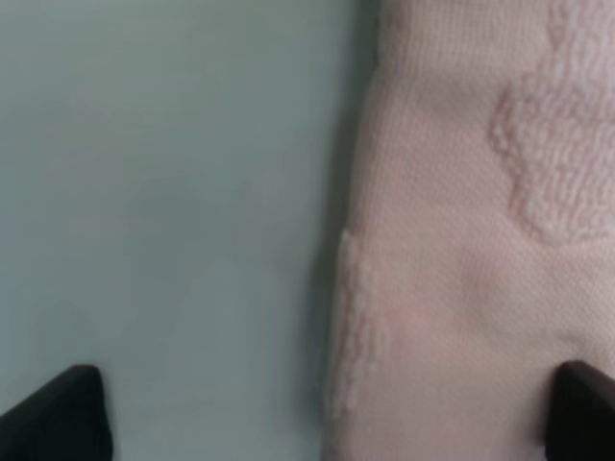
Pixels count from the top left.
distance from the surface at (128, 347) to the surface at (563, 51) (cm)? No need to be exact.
roughly 10 cm
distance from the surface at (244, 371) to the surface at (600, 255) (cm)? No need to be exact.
roughly 7 cm
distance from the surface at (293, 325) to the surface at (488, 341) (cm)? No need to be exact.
roughly 4 cm
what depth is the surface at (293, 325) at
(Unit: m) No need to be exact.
roughly 0.12 m
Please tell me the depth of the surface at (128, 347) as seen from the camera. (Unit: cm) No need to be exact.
roughly 12 cm
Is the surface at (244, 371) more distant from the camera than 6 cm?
yes
